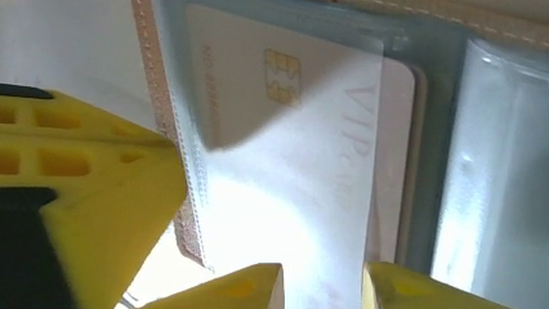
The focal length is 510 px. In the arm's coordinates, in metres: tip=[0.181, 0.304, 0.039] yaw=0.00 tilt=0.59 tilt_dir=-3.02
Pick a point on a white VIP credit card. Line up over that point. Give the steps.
White VIP credit card: pixel (293, 146)
Where the gripper would land: (376, 225)
Gap right in the picture ≈ -0.022 m
Gap up in the picture ≈ 0.012 m
Picture right, in the arm's axes = (cos(yaw), sin(yaw)) = (cos(0.00), sin(0.00)) = (1.000, 0.000)
Picture up, in the arm's axes = (-sin(yaw), cos(yaw)) = (0.000, 1.000)
Move = gap right * picture right + gap up * picture up = -0.022 * (1.000, 0.000) + 0.012 * (0.000, 1.000) = (-0.022, 0.012) m
Target = tip + move = (0.181, 0.304) + (-0.022, 0.012) = (0.159, 0.316) m
Length of the move = sqrt((-0.022)^2 + 0.012^2) = 0.025 m
Lined up to begin with (within 0.02 m)? 0.025 >= 0.02, so no
